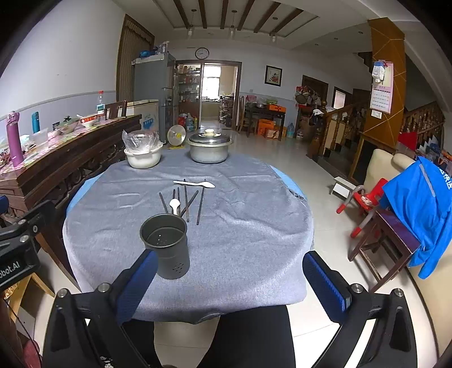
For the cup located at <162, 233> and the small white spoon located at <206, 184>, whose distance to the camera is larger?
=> The small white spoon
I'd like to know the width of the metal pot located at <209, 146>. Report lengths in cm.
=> 19.2cm
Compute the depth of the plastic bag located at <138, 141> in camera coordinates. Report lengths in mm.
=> 618mm
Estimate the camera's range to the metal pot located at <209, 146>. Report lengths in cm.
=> 70.2cm
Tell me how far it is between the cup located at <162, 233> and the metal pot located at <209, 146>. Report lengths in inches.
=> 19.6in
